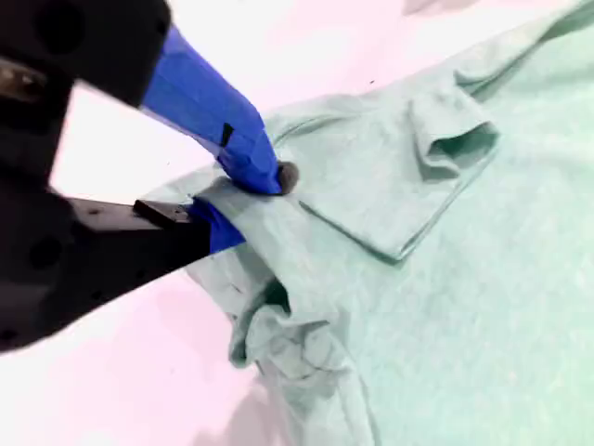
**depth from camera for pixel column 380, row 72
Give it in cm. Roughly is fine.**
24 centimeters.

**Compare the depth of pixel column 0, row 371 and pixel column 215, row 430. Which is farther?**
Pixel column 0, row 371.

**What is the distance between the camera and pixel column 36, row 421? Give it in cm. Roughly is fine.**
24 centimeters.

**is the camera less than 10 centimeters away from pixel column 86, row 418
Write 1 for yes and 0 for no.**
0

